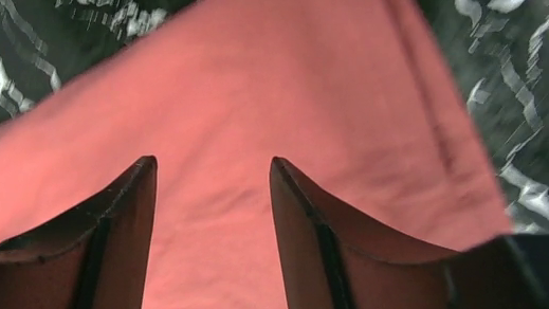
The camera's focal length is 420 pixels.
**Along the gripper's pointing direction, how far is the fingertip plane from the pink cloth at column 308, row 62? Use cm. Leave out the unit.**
7.7

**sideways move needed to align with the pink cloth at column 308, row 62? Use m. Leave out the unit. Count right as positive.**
+0.049

